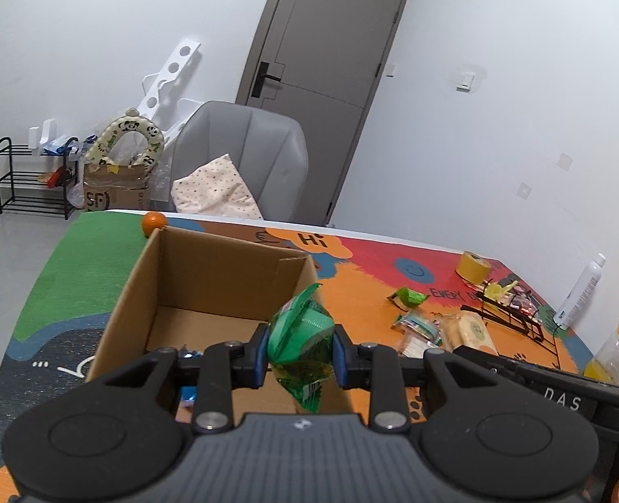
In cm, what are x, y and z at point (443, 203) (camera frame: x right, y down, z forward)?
(61.2, -22.1, 129.0)

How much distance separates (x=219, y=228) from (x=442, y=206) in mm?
1103

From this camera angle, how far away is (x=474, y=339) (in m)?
0.18

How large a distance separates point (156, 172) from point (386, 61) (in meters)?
1.67

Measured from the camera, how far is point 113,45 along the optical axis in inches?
47.57

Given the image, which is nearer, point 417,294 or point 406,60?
point 417,294

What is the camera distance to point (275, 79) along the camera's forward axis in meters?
1.68

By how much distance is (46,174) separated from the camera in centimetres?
139.6

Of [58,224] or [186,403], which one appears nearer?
[186,403]

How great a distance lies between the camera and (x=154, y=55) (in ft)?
4.43

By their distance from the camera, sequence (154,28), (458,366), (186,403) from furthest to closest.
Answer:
(154,28) → (186,403) → (458,366)

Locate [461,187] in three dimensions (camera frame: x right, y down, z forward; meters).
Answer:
(0.660, -0.280, 1.191)

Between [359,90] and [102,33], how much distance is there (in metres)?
1.74

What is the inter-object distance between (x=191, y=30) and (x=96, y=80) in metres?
0.65

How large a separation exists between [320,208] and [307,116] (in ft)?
2.33

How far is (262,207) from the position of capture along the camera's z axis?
108.9cm

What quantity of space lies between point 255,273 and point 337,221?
1950mm

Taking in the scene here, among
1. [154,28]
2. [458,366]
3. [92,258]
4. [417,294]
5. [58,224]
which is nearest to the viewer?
[458,366]

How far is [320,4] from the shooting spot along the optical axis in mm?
1464

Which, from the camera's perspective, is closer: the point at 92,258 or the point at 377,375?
the point at 377,375

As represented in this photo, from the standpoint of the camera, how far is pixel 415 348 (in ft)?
1.15

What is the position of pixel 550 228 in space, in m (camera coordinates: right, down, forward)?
(0.810, -0.084, 0.785)

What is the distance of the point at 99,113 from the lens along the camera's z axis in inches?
55.36
